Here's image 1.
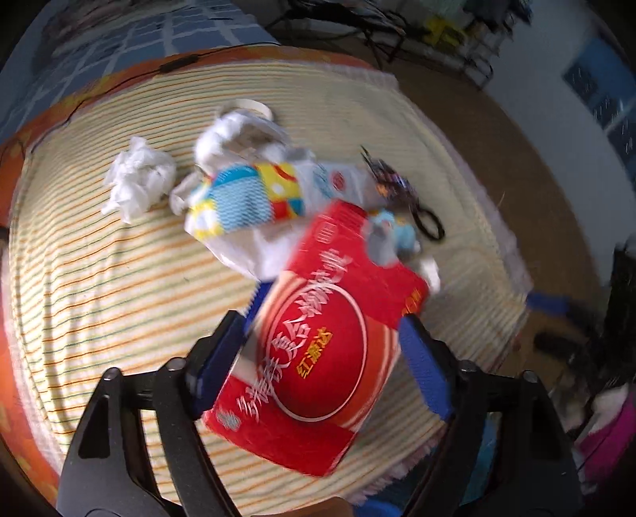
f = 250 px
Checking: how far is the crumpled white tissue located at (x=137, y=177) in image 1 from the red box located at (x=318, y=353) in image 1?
Roughly 6.4 inches in a straight line.
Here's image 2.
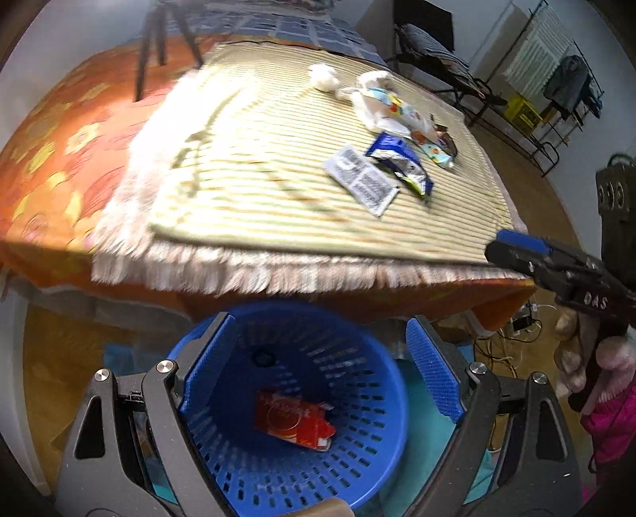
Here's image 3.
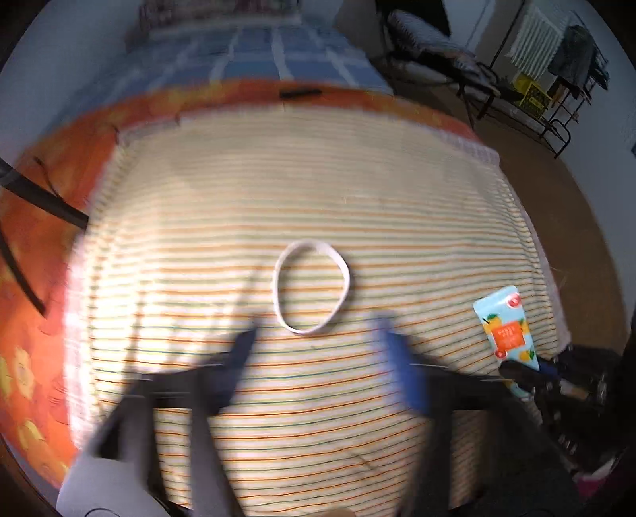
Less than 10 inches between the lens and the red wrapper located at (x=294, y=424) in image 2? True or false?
false
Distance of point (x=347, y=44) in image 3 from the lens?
About 24.6 inches from the camera.
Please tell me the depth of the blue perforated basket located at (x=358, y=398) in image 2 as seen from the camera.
Around 11.3 inches.
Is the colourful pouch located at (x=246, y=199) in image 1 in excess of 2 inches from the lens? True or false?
true
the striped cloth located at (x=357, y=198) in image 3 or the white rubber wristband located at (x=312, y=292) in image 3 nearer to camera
That's the white rubber wristband.
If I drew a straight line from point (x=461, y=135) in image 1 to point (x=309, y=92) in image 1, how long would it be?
It comes to 47.8 inches.
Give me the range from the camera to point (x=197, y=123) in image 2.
It's roughly 8.3 inches from the lens.
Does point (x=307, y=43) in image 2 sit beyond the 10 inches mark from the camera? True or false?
true
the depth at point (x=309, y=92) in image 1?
The depth is 10.8 inches.
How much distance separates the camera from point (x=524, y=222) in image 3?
12.0 inches, roughly.
